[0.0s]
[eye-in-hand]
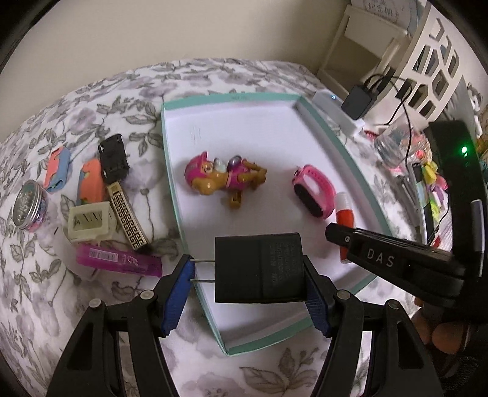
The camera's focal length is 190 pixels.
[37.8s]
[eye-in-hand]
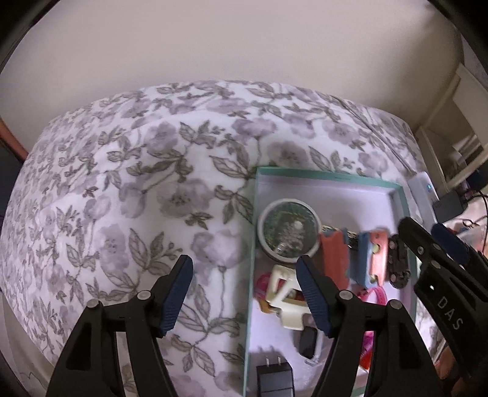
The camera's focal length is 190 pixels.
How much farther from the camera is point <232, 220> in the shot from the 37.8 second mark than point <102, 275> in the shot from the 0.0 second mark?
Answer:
8.7 cm
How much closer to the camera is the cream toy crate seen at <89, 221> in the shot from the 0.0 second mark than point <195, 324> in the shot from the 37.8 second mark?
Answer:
4.7 cm
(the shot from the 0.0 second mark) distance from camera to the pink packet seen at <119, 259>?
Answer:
12.8 cm
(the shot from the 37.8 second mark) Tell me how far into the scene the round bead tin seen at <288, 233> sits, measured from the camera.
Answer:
18.8 cm
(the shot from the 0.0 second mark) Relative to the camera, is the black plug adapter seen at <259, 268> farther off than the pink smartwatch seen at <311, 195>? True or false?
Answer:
False
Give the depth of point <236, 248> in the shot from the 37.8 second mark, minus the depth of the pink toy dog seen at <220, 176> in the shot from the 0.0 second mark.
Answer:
4.5 cm
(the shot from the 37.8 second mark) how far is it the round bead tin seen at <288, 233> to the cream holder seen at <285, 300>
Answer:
7.0 cm
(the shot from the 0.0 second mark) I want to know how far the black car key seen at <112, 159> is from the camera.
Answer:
17.1 cm
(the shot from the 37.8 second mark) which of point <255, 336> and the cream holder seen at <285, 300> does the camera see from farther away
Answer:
Point <255, 336>
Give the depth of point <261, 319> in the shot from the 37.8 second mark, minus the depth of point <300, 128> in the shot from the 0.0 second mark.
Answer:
-8.8 cm
